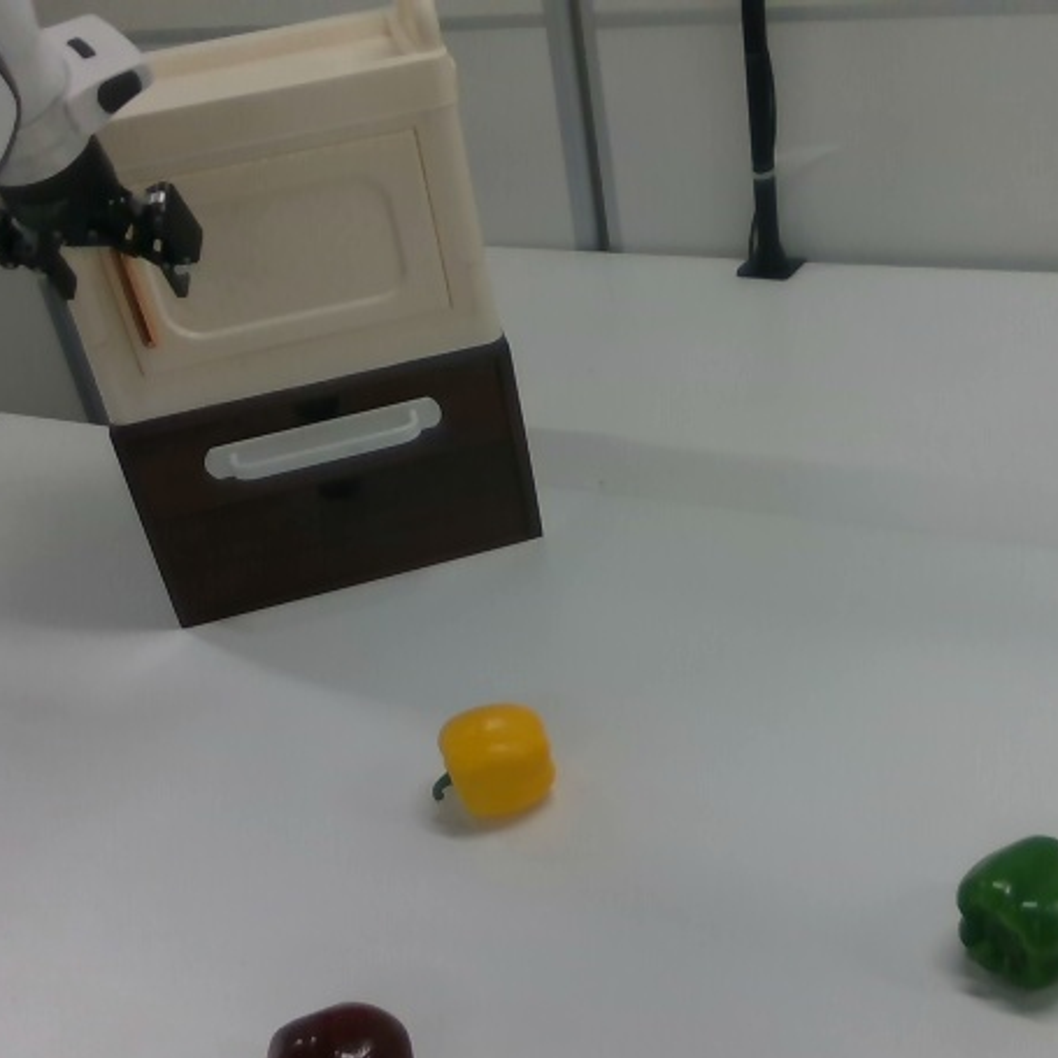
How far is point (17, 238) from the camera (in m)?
1.044
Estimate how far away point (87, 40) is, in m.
0.921
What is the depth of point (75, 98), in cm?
89.2
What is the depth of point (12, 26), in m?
0.824
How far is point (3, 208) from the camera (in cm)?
99.6
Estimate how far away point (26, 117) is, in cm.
86.8
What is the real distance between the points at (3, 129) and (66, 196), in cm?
12.5
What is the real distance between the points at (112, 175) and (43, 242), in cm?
8.3
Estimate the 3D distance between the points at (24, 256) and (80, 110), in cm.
18.2
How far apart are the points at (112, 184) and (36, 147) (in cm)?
8.6
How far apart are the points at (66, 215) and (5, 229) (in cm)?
8.3
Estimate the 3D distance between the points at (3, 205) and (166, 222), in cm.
11.7
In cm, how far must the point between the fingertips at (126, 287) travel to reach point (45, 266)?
6.3
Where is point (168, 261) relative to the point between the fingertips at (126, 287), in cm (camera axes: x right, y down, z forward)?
4.8, -0.9, -5.0
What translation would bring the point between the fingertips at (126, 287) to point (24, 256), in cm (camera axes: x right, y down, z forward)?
-6.0, -1.4, -4.5
